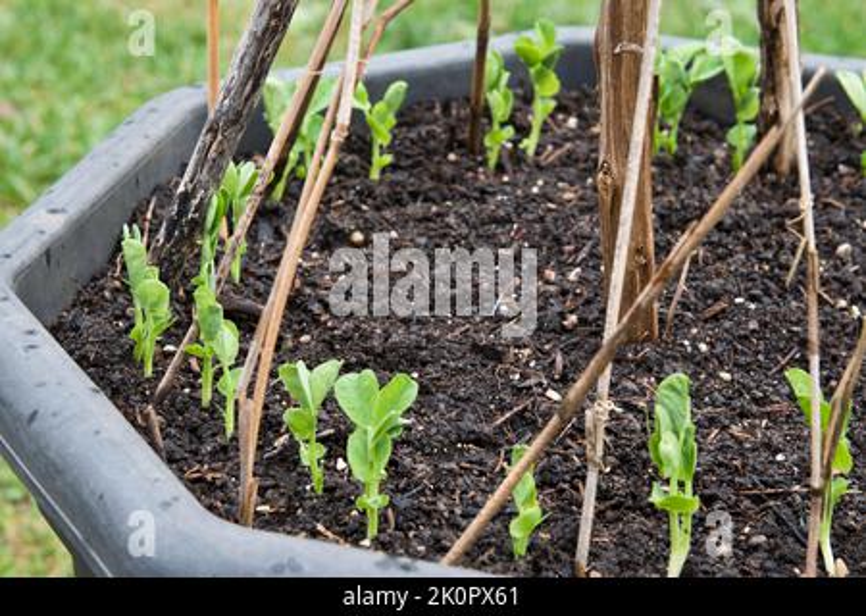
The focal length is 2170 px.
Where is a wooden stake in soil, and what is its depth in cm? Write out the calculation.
Pixel: (620, 335)
Edge pixels: (447, 563), (820, 70)
Apparent size = sqrt((820 - 447)**2 + (563 - 70)**2) = 618 px
Actual size ~ 23.3 cm
Depth = focal length * actual size / apparent size = 2170 * 23.3 / 618 = 81.8 cm
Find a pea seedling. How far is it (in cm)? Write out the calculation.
Pixel: (674, 464)
Edge pixels: (672, 376), (678, 576)
Apparent size = sqrt((678 - 672)**2 + (576 - 376)**2) = 200 px
Actual size ~ 8.2 cm
Depth = focal length * actual size / apparent size = 2170 * 8.2 / 200 = 89.0 cm
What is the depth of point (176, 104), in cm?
121.9
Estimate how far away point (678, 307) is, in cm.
111.7
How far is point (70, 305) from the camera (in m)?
1.081
